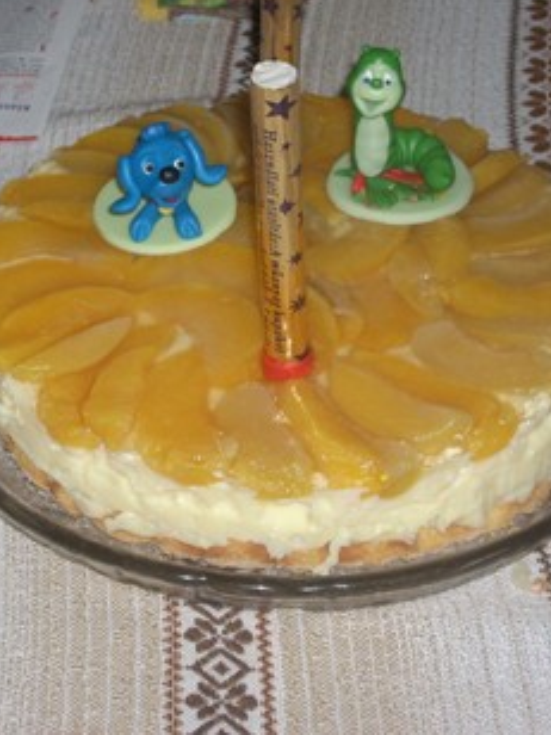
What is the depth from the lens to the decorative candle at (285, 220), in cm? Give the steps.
Edge pixels: (272, 61), (286, 378)
Real span across the line of sight ~ 11.4 cm
Apparent span = sqrt((286 - 272)**2 + (378 - 61)**2) = 317 px
Focal length ~ 2230 px
Distance from the camera = focal length * real span / apparent span = 2230 * 11.4 / 317 = 80.2 cm
